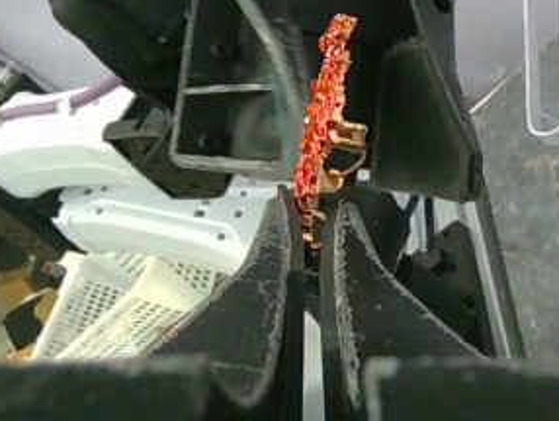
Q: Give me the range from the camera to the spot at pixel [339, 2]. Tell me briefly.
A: 0.259 m from the camera.
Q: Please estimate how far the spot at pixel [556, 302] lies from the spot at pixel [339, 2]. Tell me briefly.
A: About 0.307 m, straight-line.
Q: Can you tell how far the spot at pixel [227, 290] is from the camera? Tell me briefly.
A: Somewhere near 0.100 m.
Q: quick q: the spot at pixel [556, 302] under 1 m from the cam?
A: Yes.
